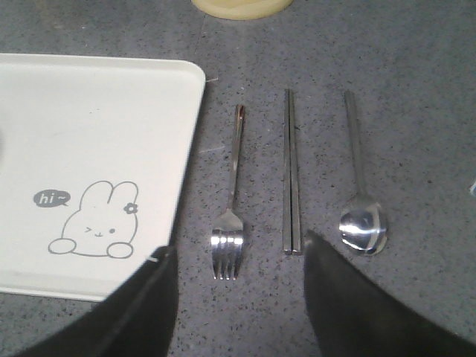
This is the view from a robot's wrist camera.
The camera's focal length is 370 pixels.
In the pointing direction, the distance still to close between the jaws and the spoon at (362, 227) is 16 centimeters.
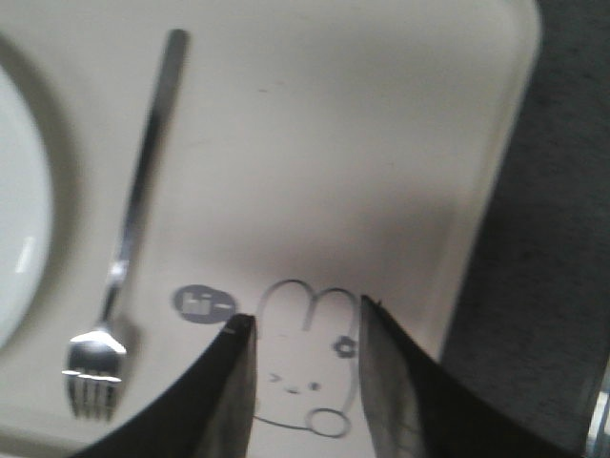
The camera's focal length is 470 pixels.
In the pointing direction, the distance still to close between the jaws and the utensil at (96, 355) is 7 centimeters.
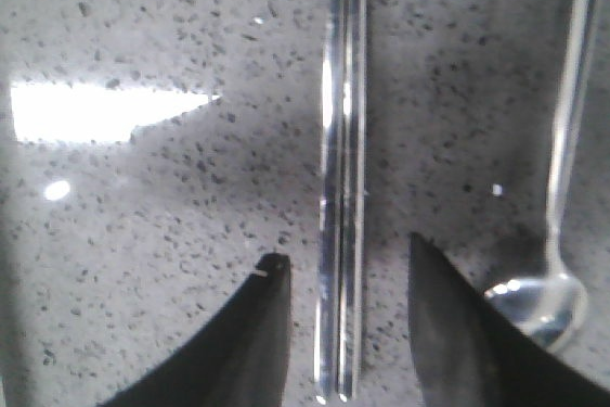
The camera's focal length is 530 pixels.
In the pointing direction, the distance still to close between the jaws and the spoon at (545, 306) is 4 centimeters.
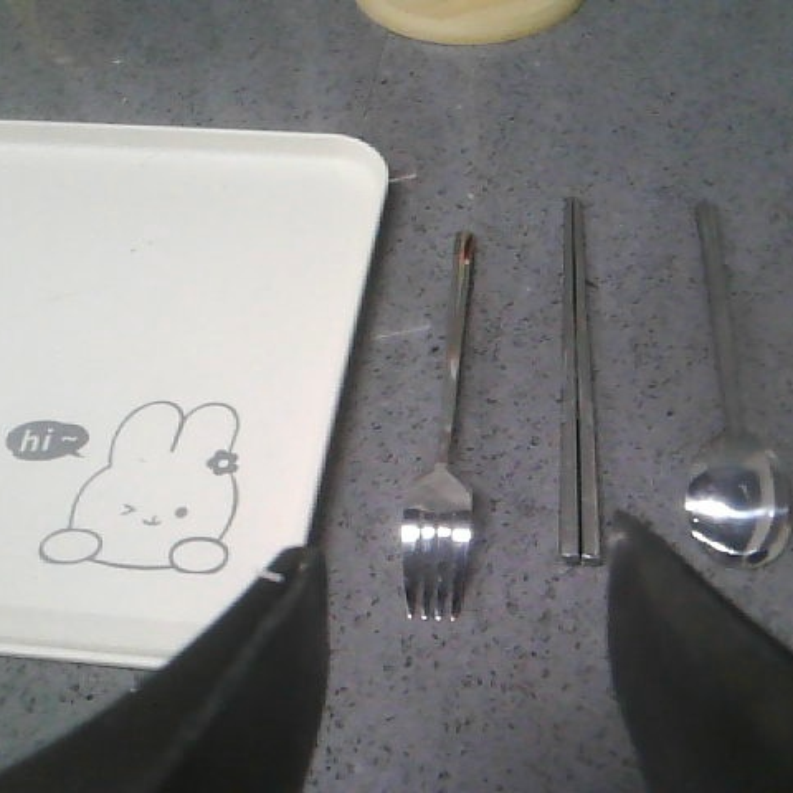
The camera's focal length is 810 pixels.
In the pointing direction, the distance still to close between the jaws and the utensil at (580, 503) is 16 centimeters.
